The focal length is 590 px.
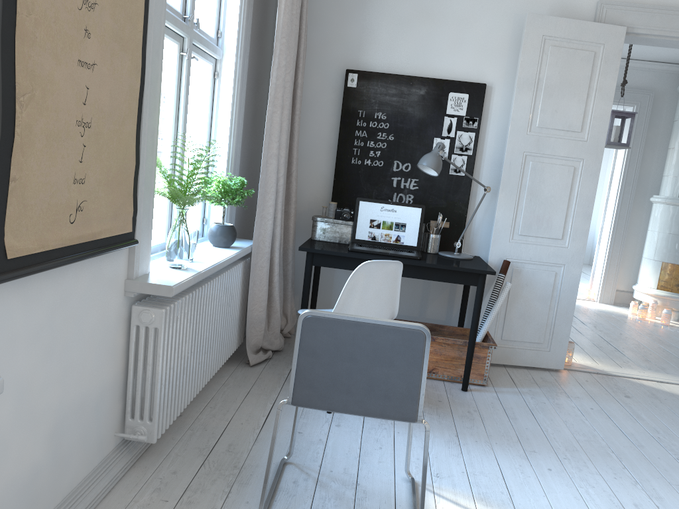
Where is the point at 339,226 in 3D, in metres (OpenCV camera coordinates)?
(0.00, -0.26, 3.85)

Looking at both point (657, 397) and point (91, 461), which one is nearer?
point (91, 461)

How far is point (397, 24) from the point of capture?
13.0ft

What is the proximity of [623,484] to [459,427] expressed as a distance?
0.78m

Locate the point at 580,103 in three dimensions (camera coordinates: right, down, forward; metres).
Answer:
(1.58, -1.06, 3.85)

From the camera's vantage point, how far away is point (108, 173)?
1859mm

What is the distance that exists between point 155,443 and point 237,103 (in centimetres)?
187

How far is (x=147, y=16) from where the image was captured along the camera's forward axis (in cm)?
199

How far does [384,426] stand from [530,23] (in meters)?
2.67

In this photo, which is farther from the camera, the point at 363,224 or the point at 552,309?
the point at 552,309

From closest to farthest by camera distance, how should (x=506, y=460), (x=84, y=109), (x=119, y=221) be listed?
(x=84, y=109) → (x=119, y=221) → (x=506, y=460)

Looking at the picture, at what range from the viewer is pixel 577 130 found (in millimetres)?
3882

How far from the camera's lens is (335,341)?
1.88 m

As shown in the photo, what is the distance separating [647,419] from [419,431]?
151cm

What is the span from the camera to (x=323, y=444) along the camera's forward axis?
2680mm

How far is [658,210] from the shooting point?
657 cm

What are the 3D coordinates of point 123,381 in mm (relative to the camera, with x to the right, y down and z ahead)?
(-835, 449, 2273)

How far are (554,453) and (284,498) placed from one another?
141cm

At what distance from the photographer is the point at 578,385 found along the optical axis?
12.9 feet

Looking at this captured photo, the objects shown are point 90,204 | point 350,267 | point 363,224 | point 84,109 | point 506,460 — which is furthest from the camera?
point 363,224

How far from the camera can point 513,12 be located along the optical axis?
12.8 feet

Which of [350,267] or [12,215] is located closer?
[12,215]

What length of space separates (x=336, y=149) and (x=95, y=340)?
2.52m
